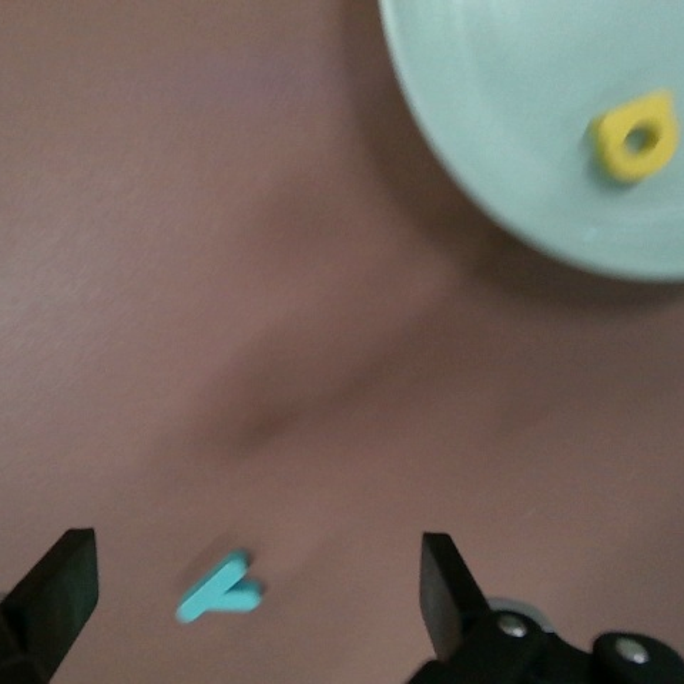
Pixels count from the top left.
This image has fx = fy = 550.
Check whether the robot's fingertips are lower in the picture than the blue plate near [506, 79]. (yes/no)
yes
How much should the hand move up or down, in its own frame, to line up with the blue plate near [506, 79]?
14.6 cm up
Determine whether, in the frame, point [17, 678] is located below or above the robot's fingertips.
below
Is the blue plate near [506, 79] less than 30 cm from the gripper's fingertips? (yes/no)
yes
